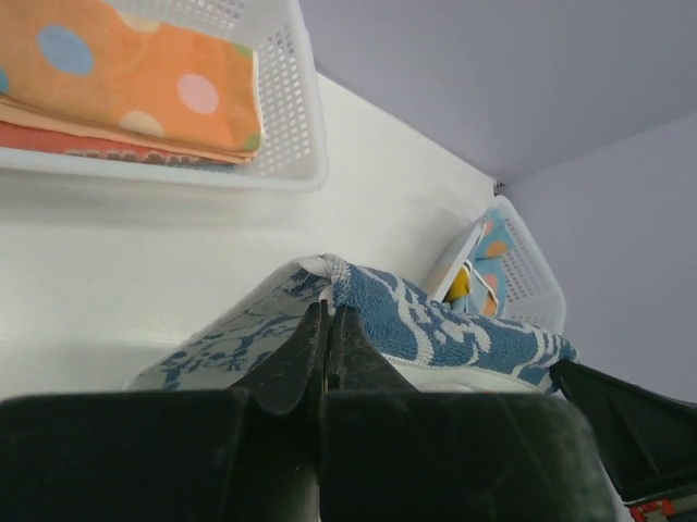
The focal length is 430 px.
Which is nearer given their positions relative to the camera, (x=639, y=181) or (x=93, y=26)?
(x=93, y=26)

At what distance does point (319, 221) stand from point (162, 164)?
0.210 meters

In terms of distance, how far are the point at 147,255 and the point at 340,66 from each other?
0.411m

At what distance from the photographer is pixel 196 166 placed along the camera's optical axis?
1.524 ft

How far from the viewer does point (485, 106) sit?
718 millimetres

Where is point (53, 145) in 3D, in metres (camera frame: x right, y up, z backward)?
(-0.256, 0.105, -0.363)

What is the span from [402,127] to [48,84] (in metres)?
0.537

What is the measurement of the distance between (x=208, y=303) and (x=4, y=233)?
181 millimetres

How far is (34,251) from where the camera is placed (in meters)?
0.359

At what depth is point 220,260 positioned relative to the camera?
46.9 cm

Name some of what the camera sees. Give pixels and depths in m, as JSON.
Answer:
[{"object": "navy towel", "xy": [435, 320], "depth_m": 0.190}]

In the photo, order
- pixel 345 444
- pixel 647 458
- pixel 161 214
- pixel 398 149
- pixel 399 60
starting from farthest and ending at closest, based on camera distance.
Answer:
pixel 398 149 → pixel 399 60 → pixel 161 214 → pixel 647 458 → pixel 345 444

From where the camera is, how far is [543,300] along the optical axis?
778 mm

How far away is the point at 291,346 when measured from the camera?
0.335 ft

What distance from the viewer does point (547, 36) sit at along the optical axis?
579 mm

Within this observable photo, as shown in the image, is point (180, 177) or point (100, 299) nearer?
point (180, 177)

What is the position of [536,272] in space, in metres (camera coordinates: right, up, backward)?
(0.335, -0.009, -0.769)

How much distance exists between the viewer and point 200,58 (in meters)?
0.454
